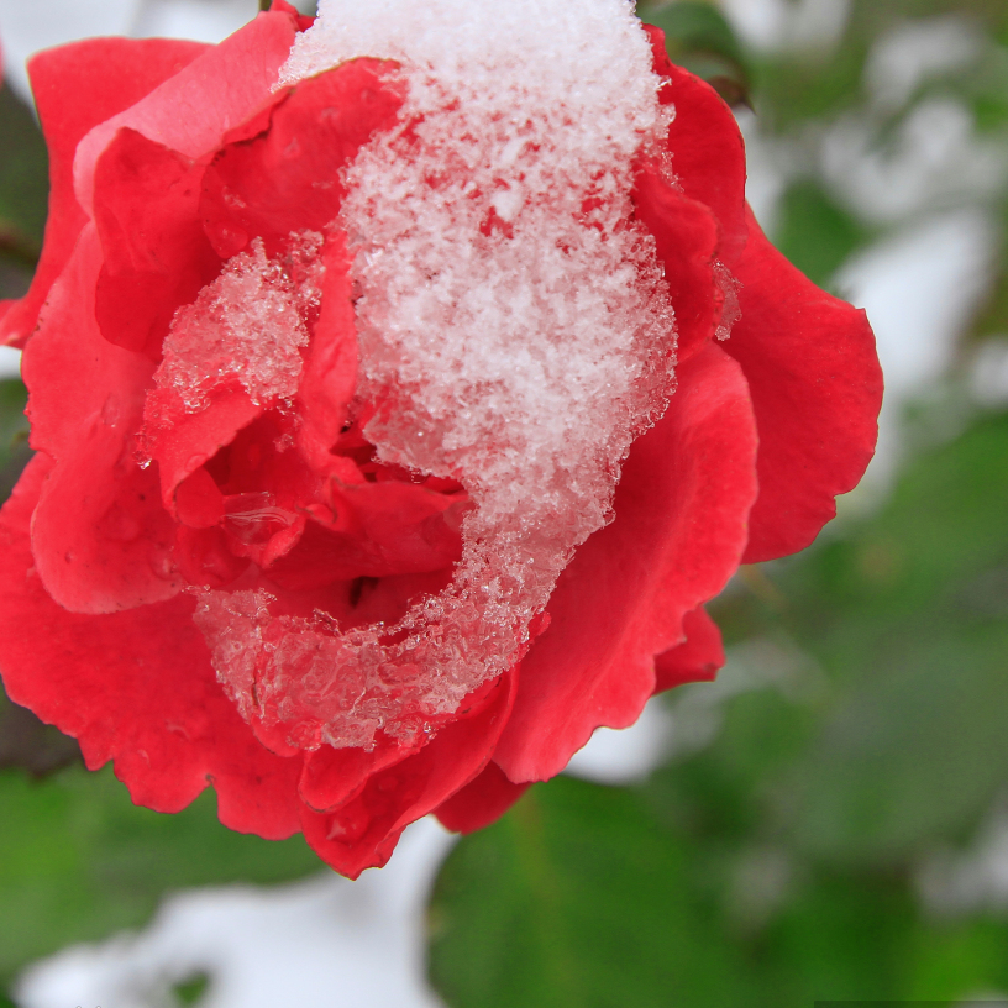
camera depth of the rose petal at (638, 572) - 0.145 m.
